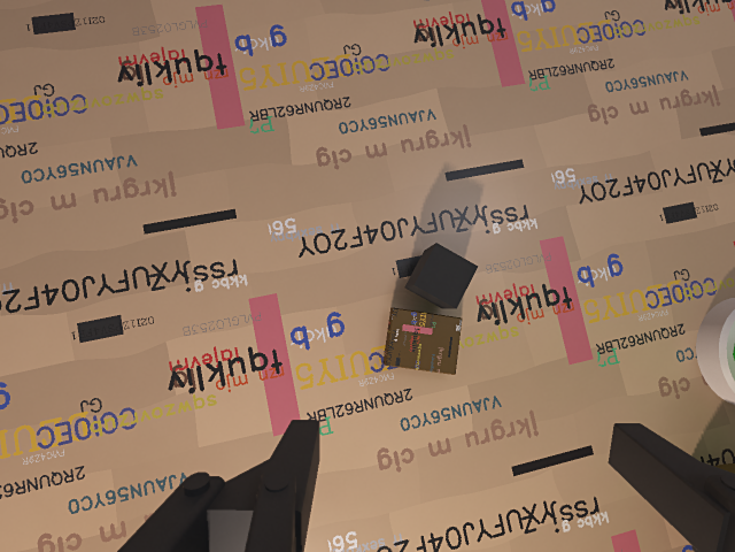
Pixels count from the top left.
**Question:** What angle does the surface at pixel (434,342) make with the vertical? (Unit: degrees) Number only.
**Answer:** 90

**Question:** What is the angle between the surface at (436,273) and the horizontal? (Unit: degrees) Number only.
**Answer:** 0

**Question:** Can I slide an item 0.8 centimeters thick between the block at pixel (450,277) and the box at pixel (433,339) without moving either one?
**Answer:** no

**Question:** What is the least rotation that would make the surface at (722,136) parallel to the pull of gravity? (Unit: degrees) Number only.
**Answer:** 90

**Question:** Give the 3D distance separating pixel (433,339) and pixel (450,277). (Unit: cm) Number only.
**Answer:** 4.8

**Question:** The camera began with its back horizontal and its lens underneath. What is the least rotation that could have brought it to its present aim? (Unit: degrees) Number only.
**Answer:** 7

